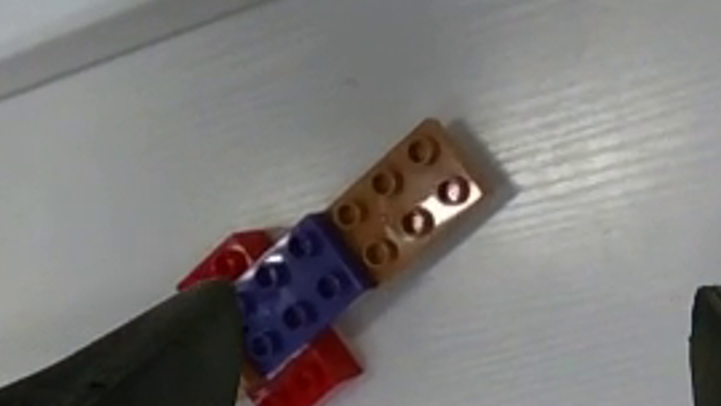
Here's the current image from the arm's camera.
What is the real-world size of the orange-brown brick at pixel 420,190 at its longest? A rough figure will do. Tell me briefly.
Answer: Probably 5 centimetres.
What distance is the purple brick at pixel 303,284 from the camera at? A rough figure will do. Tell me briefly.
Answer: Somewhere near 33 centimetres.
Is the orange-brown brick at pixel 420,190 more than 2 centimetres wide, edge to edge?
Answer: yes
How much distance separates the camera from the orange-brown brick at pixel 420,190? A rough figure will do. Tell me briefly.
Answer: Approximately 33 centimetres.
